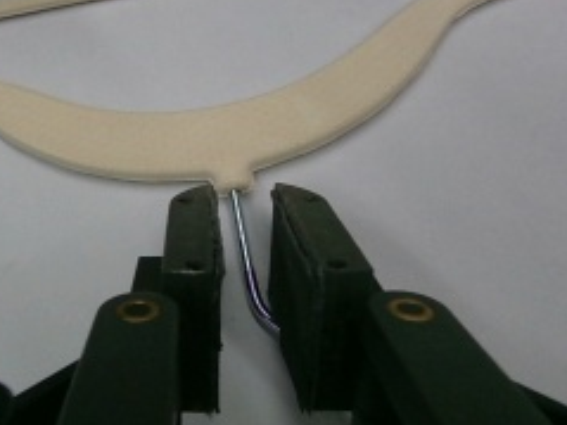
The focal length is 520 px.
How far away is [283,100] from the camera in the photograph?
0.417ft

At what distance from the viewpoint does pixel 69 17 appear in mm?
138

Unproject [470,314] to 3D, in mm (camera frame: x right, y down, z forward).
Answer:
(37, 20, 111)

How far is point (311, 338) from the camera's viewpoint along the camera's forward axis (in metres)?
0.07

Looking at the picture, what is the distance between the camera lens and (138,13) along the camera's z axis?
0.458 feet

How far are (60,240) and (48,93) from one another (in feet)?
0.14

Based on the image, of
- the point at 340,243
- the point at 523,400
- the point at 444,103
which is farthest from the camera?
the point at 444,103

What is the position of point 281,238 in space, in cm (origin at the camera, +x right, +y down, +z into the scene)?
(-0.1, 0.4, 8.7)

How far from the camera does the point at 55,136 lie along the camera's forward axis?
0.390 feet

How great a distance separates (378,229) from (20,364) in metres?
0.08

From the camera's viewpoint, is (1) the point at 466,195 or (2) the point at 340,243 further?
(1) the point at 466,195

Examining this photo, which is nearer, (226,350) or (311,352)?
(311,352)

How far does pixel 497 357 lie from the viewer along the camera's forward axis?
0.353 feet

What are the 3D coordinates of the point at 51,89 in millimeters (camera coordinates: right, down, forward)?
(-62, -33, 129)

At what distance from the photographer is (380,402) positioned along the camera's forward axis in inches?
2.71

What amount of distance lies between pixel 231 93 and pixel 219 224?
0.05 metres

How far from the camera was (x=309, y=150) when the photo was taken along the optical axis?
0.12 m

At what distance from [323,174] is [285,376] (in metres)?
0.05

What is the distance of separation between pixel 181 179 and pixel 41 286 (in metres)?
0.04

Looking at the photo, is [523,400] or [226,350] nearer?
[523,400]

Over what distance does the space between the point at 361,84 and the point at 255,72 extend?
0.088 ft

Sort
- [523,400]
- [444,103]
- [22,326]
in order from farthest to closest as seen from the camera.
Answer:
[444,103], [22,326], [523,400]

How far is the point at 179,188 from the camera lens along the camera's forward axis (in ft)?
0.39
